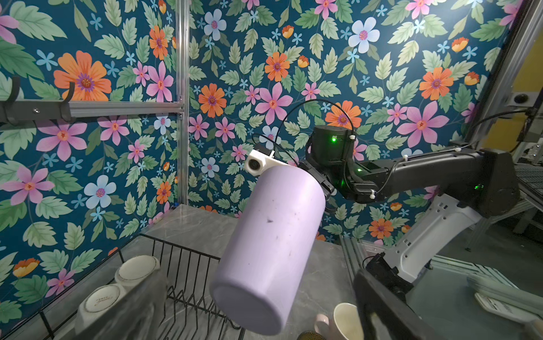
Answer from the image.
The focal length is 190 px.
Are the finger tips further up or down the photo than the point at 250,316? up
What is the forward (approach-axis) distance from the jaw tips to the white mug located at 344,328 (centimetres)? approximately 15.3 centimeters
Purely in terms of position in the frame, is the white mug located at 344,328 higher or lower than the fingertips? lower
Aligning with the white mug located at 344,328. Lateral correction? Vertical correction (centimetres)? 17.2 centimeters right; 36.8 centimeters down
